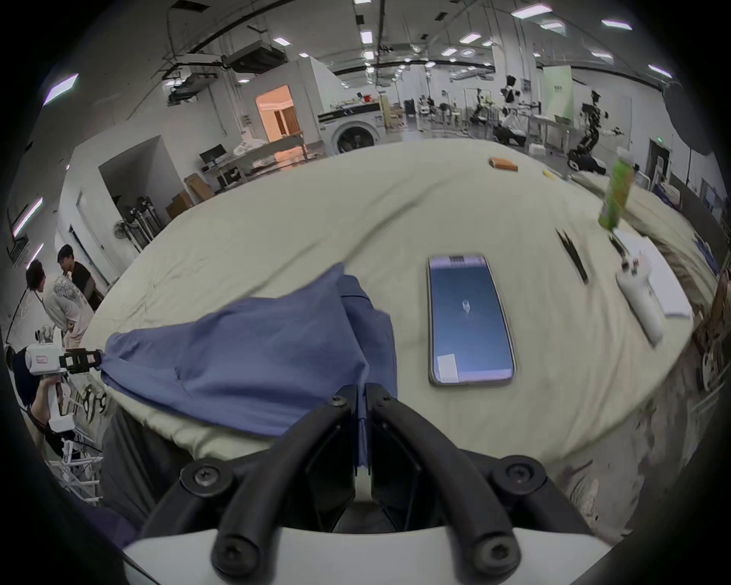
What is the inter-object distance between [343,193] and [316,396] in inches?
18.67

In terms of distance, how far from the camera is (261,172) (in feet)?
16.616

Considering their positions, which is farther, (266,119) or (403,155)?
(266,119)

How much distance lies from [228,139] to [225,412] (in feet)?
25.096

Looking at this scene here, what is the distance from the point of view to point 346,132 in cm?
169.4

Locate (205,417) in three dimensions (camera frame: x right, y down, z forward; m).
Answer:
(-0.131, 0.102, 0.126)

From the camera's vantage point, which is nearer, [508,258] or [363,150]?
[508,258]

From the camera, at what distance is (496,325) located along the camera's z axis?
17.6 cm

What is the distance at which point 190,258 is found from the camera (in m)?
0.466

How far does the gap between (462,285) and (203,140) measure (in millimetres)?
7352

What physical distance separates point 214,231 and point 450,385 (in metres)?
0.724

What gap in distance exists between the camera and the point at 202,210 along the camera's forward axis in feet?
2.845

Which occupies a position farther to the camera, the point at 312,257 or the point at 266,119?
the point at 266,119

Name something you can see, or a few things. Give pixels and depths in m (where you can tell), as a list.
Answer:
- black tweezers [571, 255]
- shirt [244, 357]
- phone [468, 321]: 0.186 m
- green bottle [615, 194]

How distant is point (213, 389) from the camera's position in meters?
0.134

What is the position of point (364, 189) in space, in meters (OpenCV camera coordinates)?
(-0.004, -0.246, 0.481)

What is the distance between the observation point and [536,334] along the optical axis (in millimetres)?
161

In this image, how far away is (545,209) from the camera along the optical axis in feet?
1.005
